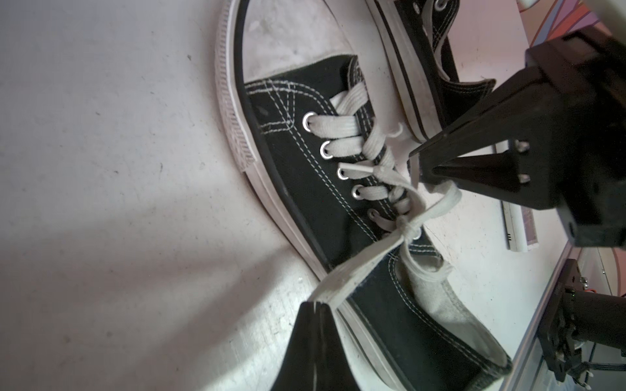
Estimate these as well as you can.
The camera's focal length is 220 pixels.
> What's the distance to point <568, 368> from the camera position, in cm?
27.4 cm
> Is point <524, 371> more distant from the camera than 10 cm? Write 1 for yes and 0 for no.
1
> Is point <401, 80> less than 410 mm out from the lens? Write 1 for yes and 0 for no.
1
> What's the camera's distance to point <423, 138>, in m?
0.195 m
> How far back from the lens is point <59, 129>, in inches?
3.4 in
